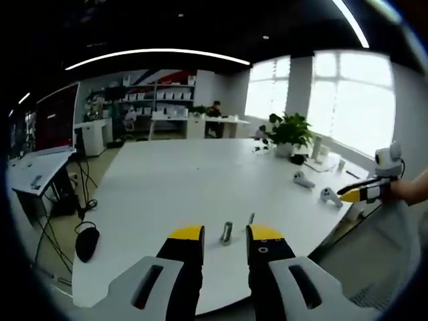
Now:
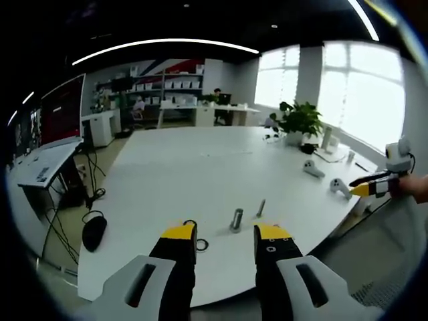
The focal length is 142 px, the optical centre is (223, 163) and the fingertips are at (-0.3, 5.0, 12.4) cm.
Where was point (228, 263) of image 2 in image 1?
[220, 274]
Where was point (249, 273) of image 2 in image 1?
[243, 282]
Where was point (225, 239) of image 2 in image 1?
[215, 252]
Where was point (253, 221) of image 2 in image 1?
[243, 233]
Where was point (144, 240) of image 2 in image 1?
[138, 251]
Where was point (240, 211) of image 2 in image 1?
[229, 224]
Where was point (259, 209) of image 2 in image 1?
[248, 222]
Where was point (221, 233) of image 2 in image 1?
[211, 247]
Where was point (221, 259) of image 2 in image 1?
[213, 271]
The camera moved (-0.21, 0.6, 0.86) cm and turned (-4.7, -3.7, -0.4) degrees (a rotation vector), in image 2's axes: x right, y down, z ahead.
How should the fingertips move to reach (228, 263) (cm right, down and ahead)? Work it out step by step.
In image 1: (220, 274)
Lens distortion: too large to triangulate
Depth ≈ 24.2 cm
Right of the camera ≈ 1.0 cm
Down from the camera ≈ 20.8 cm
From the fingertips = (right, down, depth) − fingertips = (1.0, 20.8, 24.2) − (-0.3, 5.0, 12.4) = (1.3, 15.8, 11.8) cm
Between the fingers? no
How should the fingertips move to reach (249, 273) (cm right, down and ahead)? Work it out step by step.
In image 1: (243, 282)
Lens distortion: too large to triangulate
Depth ≈ 22.3 cm
Right of the camera ≈ 5.3 cm
Down from the camera ≈ 22.4 cm
From the fingertips = (right, down, depth) − fingertips = (5.3, 22.4, 22.3) − (-0.3, 5.0, 12.4) = (5.6, 17.4, 9.9) cm
Between the fingers? no
